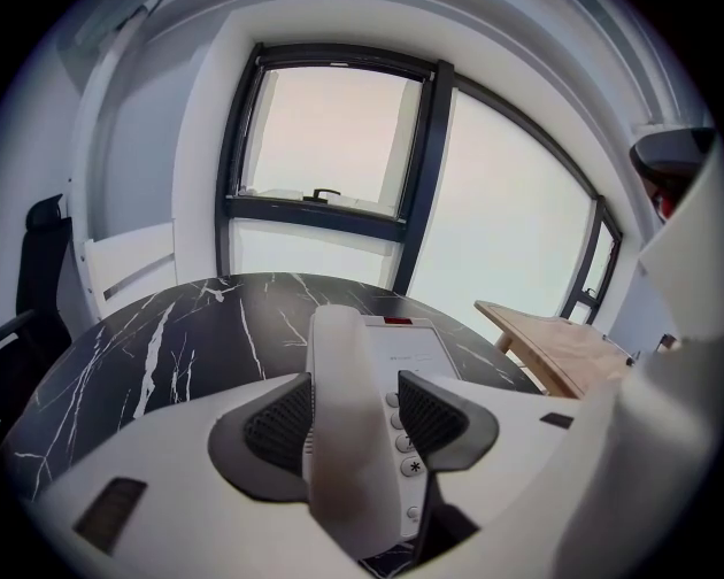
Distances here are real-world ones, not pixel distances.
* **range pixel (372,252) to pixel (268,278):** 525 mm
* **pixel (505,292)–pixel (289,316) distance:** 1255 mm
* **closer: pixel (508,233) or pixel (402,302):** pixel (402,302)
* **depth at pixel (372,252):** 826 mm
